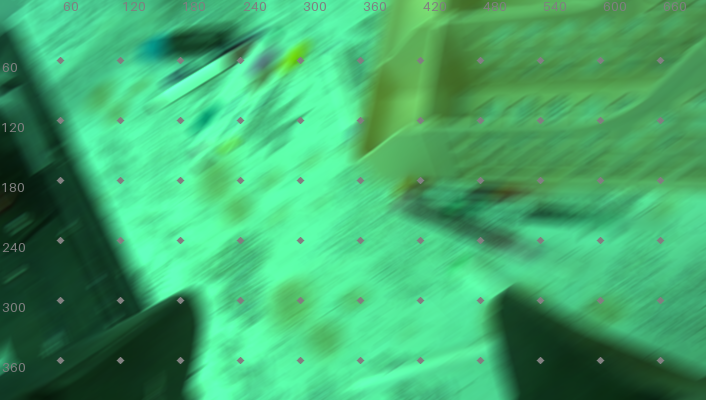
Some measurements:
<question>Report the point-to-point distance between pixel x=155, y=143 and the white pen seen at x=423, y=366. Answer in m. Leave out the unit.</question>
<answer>0.352</answer>
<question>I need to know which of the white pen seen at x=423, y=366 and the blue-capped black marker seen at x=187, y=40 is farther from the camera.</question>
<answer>blue-capped black marker</answer>
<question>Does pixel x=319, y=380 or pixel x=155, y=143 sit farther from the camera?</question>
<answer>pixel x=155, y=143</answer>
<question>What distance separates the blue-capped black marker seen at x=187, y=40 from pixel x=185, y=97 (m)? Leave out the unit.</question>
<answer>0.061</answer>
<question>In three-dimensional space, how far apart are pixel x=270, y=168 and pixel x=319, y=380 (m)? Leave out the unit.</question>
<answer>0.192</answer>
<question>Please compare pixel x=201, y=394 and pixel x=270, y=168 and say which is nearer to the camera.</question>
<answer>pixel x=201, y=394</answer>
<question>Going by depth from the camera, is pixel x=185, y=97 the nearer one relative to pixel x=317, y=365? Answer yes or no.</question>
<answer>No.</answer>
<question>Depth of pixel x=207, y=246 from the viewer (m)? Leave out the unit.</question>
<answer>0.454</answer>
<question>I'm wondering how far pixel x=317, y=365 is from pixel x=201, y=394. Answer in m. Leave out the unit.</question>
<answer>0.103</answer>
